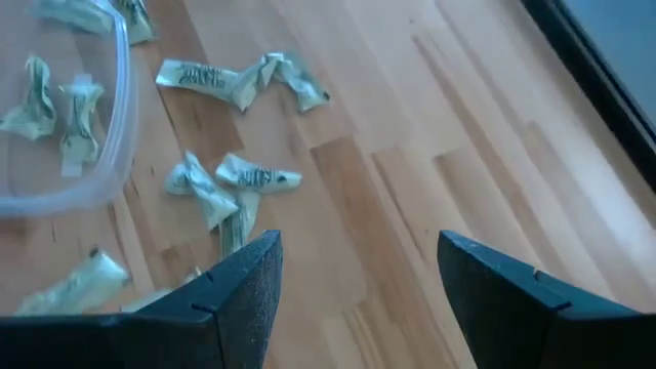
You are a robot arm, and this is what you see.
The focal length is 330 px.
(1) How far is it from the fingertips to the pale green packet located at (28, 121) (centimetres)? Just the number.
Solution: 26.0
